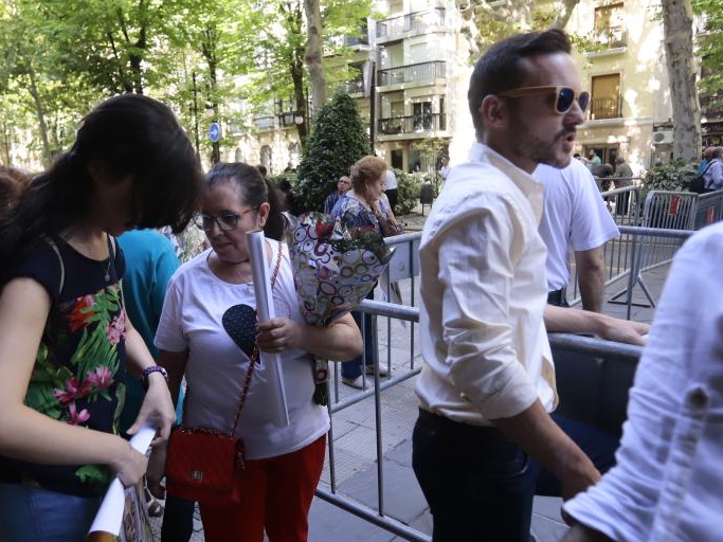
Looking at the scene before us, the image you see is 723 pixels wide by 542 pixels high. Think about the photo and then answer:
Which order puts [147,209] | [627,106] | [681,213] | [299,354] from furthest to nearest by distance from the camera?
[627,106], [681,213], [299,354], [147,209]

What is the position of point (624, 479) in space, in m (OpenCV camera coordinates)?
(0.35, 0.29, 0.90)

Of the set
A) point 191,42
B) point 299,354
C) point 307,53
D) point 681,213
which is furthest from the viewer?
point 191,42

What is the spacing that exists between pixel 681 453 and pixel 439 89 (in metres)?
39.1

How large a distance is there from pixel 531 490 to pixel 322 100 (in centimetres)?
1523

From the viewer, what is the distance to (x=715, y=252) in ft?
2.78

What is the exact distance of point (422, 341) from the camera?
189 centimetres

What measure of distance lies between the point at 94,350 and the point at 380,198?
5.38m

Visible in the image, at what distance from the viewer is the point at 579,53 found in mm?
27177

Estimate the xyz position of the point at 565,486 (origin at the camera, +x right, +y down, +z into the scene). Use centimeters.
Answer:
(46, 50, 150)

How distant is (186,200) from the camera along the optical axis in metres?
1.54

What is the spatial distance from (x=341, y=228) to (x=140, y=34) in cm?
1749

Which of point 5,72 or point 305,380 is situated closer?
point 305,380

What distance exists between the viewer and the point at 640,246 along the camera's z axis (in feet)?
21.0

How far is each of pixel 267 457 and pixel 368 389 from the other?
11.1ft

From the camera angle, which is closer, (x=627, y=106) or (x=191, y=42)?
(x=191, y=42)

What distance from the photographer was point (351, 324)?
2.24 metres

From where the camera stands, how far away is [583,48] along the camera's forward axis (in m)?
24.0

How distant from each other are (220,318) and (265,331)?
23 cm

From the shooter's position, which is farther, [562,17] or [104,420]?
[562,17]

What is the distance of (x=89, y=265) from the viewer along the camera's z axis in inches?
56.6

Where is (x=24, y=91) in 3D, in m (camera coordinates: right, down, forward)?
(-12.95, -6.90, 22.42)

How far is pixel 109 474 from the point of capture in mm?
1458
